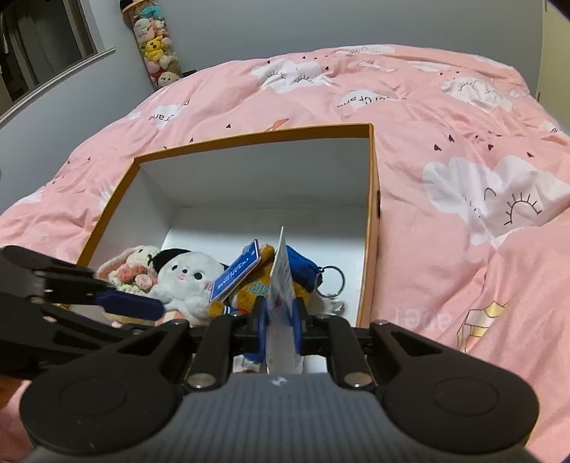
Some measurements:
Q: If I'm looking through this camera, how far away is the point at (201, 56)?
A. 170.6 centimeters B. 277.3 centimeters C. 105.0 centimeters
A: A.
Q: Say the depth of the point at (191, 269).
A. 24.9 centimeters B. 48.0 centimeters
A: A.
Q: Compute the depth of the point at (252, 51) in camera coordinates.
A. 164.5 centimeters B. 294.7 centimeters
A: A.
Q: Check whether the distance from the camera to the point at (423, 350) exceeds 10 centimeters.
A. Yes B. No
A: B.
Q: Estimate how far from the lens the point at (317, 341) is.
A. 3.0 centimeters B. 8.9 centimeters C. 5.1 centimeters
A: B.
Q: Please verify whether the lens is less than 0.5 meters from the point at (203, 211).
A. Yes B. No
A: A.
